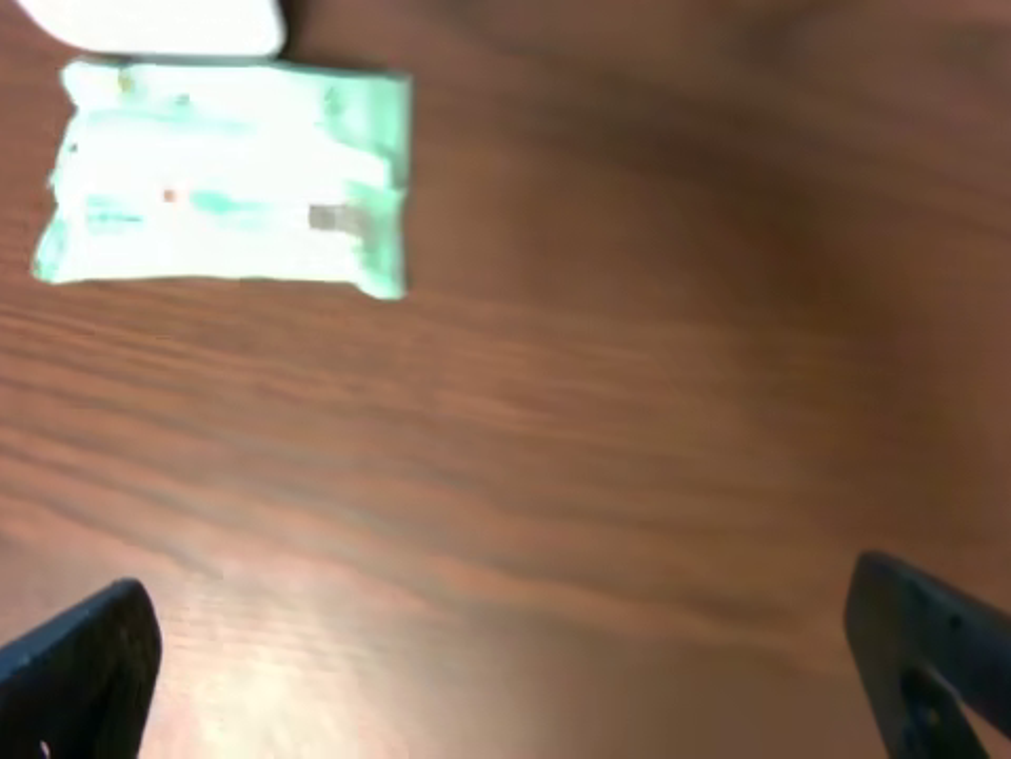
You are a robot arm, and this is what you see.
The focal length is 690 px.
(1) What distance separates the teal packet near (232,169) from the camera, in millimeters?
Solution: 268 mm.
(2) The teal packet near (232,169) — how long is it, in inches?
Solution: 5.4 in.
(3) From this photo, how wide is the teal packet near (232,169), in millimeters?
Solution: 83 mm.
